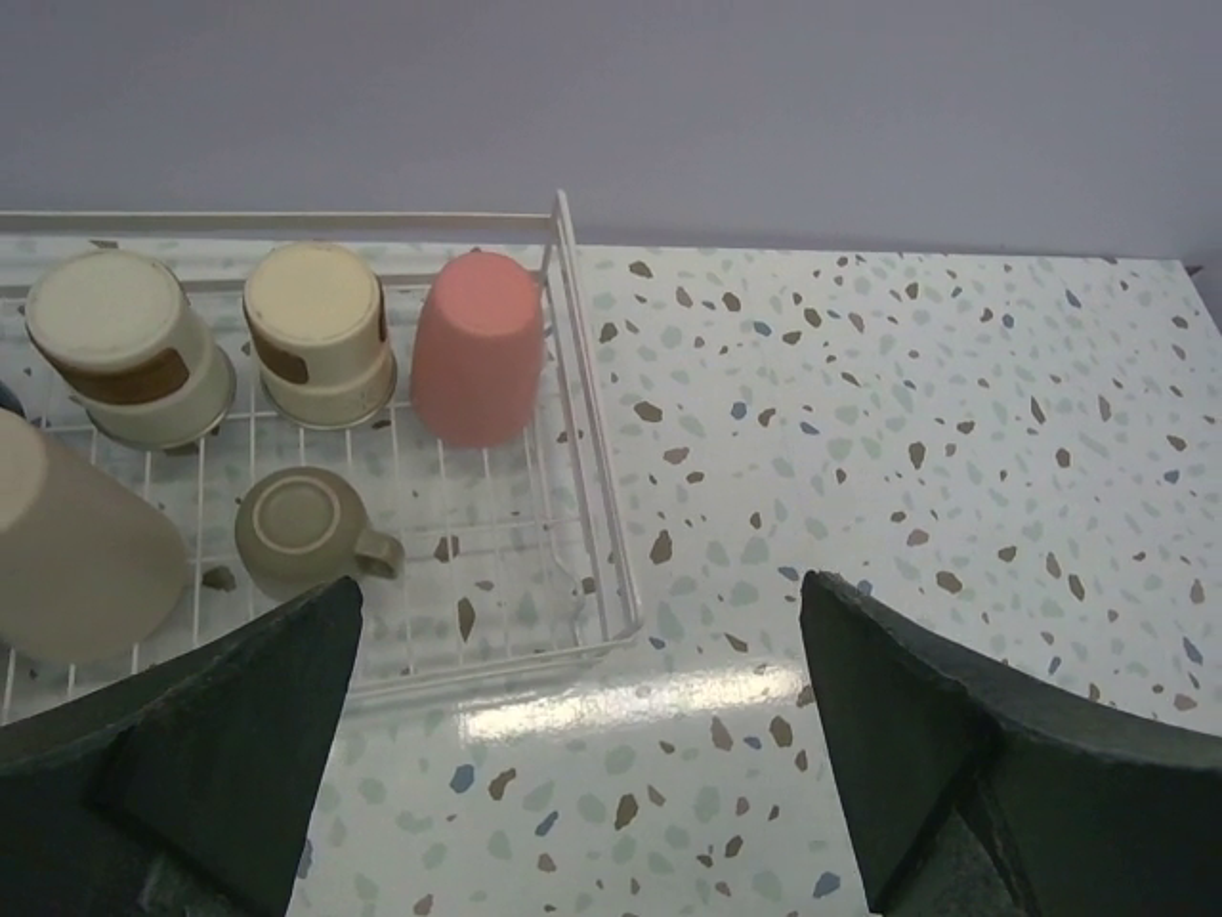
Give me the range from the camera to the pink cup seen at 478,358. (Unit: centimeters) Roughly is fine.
37 centimeters.
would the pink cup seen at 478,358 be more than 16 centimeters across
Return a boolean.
False
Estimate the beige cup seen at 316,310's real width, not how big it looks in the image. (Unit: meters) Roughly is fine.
0.07 meters.
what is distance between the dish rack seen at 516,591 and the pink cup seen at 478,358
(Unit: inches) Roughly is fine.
6 inches.
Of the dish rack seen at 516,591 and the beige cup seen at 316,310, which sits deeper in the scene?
The dish rack.
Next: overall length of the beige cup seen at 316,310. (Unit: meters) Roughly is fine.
0.10 meters.
